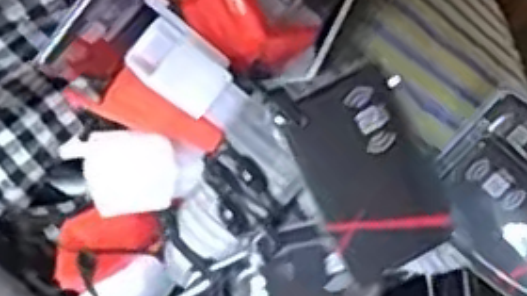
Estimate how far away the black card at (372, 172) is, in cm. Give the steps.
Endpoints: (321, 78), (404, 267)
Real size ≈ 5.2 cm
Apparent size = √((404 − 321)² + (267 − 78)²) = 206 px
Focal length ≈ 1050 px
Depth = focal length × real size ÷ apparent size = 1050 × 5.2 ÷ 206 = 26.5 cm
